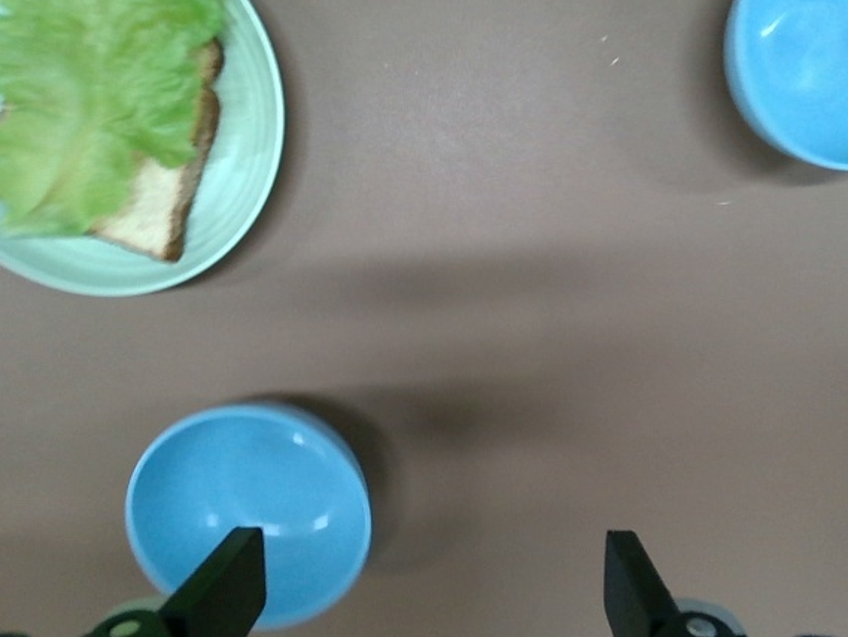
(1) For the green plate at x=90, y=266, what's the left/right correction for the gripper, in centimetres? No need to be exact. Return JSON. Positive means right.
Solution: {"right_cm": -21}
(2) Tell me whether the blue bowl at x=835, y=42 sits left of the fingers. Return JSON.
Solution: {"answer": false}
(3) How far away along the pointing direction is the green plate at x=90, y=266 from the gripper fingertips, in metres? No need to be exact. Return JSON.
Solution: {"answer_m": 0.17}
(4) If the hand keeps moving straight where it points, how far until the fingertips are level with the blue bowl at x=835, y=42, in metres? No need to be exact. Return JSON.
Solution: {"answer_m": 0.17}
